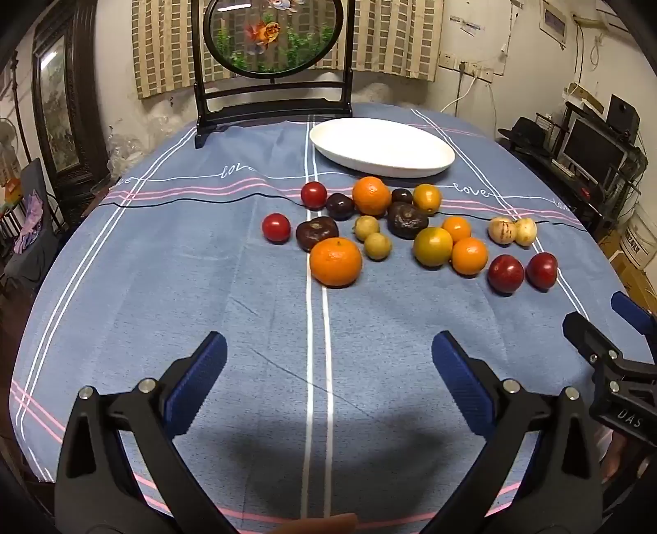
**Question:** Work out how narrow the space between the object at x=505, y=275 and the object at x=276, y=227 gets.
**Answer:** 0.20 m.

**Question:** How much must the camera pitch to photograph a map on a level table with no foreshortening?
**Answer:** 41 degrees.

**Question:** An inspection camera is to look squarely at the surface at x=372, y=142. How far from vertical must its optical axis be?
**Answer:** 5 degrees.

